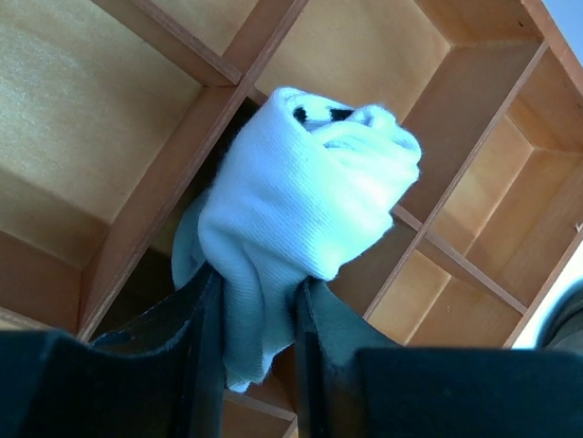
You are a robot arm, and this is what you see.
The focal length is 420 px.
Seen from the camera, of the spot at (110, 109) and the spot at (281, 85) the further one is the spot at (281, 85).
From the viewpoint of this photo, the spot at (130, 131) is 14.4 centimetres away.
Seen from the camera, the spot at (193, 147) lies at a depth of 12.7 centimetres.
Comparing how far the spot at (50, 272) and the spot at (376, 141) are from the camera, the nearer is the spot at (376, 141).
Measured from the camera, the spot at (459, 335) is 21.9 centimetres away.
